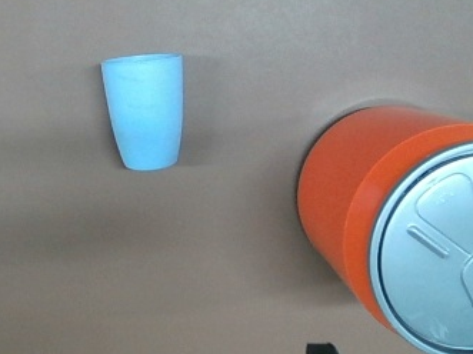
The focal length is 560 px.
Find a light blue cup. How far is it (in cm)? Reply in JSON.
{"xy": [143, 84], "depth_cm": 49.8}
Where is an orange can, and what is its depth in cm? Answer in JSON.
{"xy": [457, 229], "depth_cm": 38.5}
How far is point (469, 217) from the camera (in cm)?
38.3
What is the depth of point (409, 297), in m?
0.39
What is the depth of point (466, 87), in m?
0.57
